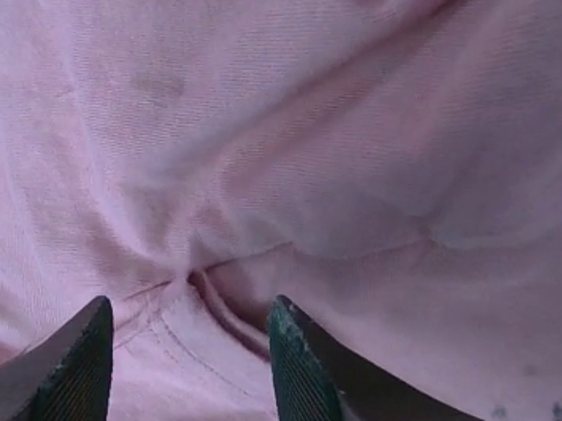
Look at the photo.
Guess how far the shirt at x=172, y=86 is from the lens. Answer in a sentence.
Looking through the camera, the shirt at x=172, y=86 is about 0.138 m away.
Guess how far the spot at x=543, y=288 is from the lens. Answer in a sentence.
Looking through the camera, the spot at x=543, y=288 is about 0.139 m away.
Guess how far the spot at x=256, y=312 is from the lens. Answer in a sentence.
Looking through the camera, the spot at x=256, y=312 is about 0.165 m away.
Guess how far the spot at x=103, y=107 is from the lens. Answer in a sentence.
Looking through the camera, the spot at x=103, y=107 is about 0.146 m away.
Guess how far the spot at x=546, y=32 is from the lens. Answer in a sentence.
Looking through the camera, the spot at x=546, y=32 is about 0.100 m away.
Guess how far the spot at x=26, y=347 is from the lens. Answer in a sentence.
Looking through the camera, the spot at x=26, y=347 is about 0.210 m away.
